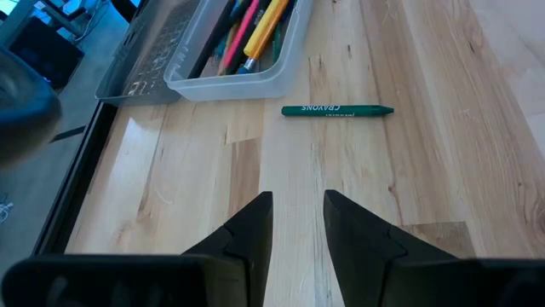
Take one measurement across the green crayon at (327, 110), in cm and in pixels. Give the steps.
Actual size ≈ 8.8 cm
Edge pixels: (281, 110), (393, 110)
Size in pixels = 393 - 281 = 112 px
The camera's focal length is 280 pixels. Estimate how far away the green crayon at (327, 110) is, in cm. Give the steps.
Depth = focal length · actual size / size in pixels = 280 · 8.8 / 112 = 22.0 cm
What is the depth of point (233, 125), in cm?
26.2
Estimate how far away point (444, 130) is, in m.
0.178
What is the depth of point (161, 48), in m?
0.384
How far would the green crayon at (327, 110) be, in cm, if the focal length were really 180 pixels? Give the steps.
Depth = focal length · actual size / size in pixels = 180 · 8.8 / 112 = 14.1 cm
